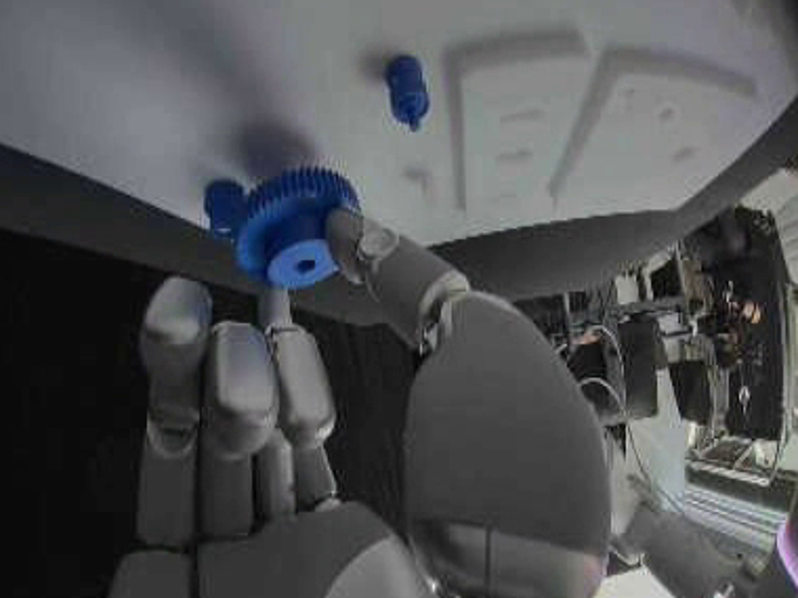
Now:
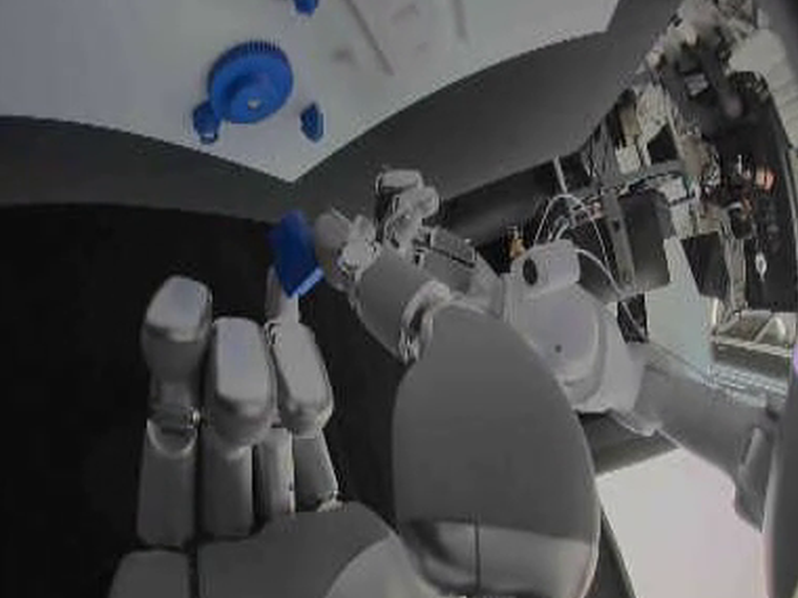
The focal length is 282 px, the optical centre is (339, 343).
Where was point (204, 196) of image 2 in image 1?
[207, 268]
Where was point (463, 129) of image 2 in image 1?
[503, 264]
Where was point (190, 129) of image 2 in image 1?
[200, 208]
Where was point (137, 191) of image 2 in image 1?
[127, 247]
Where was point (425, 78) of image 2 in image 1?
[492, 220]
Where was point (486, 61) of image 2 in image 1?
[558, 217]
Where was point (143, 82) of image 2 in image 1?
[142, 133]
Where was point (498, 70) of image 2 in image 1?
[564, 225]
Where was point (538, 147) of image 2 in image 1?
[564, 286]
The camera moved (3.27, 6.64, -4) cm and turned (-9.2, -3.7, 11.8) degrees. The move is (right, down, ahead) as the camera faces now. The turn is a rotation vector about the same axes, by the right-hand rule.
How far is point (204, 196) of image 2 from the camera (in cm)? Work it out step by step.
In image 1: (207, 268)
Lens distortion: too large to triangulate
Depth by eye ~ 29.7 cm
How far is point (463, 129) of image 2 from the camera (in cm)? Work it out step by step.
In image 1: (503, 264)
Lens distortion: too large to triangulate
Depth by eye ~ 33.0 cm
